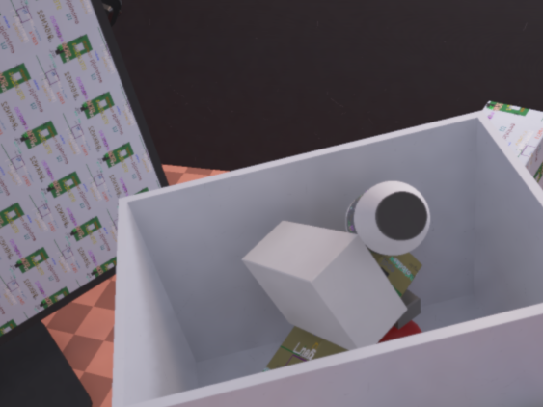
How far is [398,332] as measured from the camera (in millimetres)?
563

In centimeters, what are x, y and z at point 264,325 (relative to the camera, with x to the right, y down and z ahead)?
(-0.7, 11.8, 65.0)

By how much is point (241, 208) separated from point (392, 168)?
0.421 feet

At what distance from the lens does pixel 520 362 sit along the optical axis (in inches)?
16.15

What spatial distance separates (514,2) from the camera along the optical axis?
93.8cm

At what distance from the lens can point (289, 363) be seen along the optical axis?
0.522 m

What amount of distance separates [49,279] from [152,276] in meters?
0.137

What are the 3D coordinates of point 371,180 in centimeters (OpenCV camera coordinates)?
(8.3, -1.9, 55.3)

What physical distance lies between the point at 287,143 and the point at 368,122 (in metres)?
0.175

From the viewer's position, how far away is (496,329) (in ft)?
1.261

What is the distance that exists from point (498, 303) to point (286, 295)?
21.7 cm

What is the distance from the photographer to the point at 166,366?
52.7 centimetres

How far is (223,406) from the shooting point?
0.390 meters

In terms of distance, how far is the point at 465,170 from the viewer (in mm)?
562
